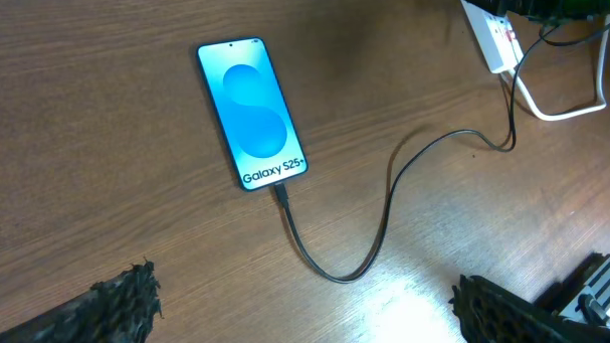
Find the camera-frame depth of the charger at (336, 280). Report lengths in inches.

13.9 in

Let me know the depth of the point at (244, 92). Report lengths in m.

0.347 m

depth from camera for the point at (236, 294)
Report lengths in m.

0.315 m

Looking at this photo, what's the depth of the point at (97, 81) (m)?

0.305 m

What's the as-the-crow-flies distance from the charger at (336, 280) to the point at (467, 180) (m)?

0.241 m

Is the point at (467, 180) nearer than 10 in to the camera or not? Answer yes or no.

no

